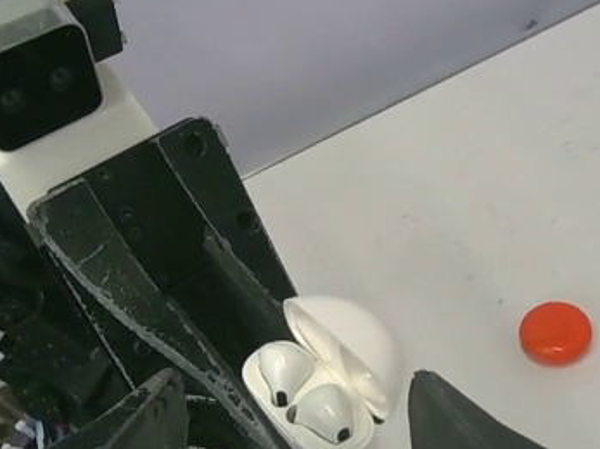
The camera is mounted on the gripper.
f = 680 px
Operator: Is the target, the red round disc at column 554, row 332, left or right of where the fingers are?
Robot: For the red round disc at column 554, row 332, it's right.
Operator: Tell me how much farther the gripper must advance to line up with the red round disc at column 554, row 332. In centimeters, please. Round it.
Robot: It's 20 centimeters.
